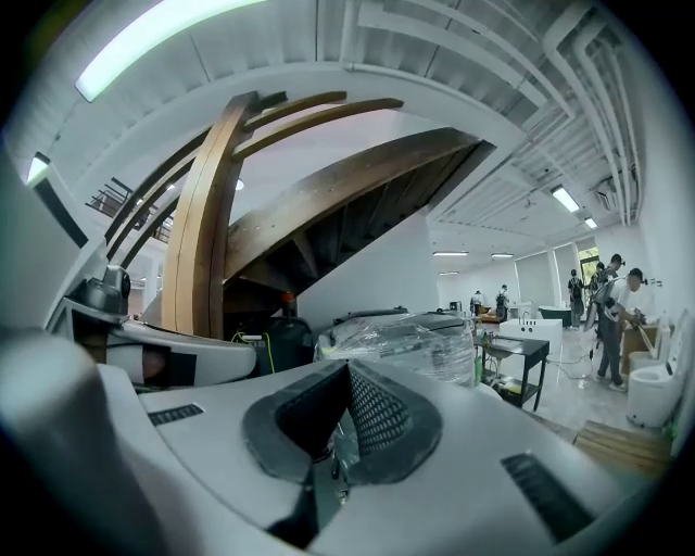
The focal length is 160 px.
Measured from the camera, the spot at pixel <400, 302> is 189.8 cm away.
The nearer to the camera, of the spot at pixel <495, 342> and the spot at pixel <282, 343>, is the spot at pixel <282, 343>.
The camera is separated from the spot at pixel <467, 338> by 59.7 cm.
Of the spot at pixel <240, 329> and the spot at pixel <416, 318>, the one with the larger depth is the spot at pixel <240, 329>.
The spot at pixel <400, 302> lies at a distance from the spot at pixel <416, 318> of about 121.8 cm.
The estimated depth of the spot at pixel <329, 248> from the camera is 123.9 cm.
